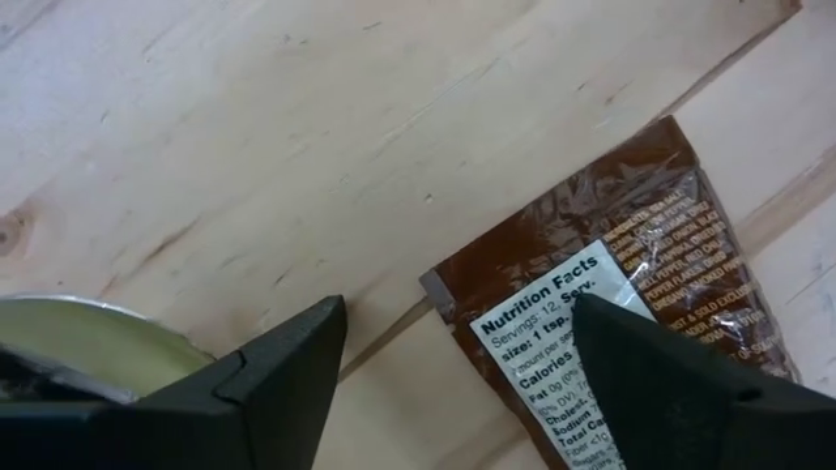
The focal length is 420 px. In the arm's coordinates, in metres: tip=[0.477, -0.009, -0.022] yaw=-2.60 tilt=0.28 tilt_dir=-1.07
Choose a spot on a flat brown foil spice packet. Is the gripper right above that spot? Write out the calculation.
Flat brown foil spice packet: pixel (614, 287)
Spot straight below the gripper: (460, 312)
Offset right in the picture ≈ 0.034 m
Offset up in the picture ≈ 0.009 m
Picture right, in the arm's axes = (cos(yaw), sin(yaw)) = (cos(-2.60), sin(-2.60)) = (-0.857, -0.516)
Picture up, in the arm's axes = (-sin(yaw), cos(yaw)) = (0.516, -0.857)
Move = offset right × picture right + offset up × picture up = 0.034 × (-0.857, -0.516) + 0.009 × (0.516, -0.857) = (-0.024, -0.025) m
Target = tip + move = (0.477, -0.009) + (-0.024, -0.025) = (0.453, -0.034) m
Length of the move = √((-0.024)² + (-0.025)²) = 0.035 m
Lined up (within 0.02 m)? 0.035 ≥ 0.02, so no
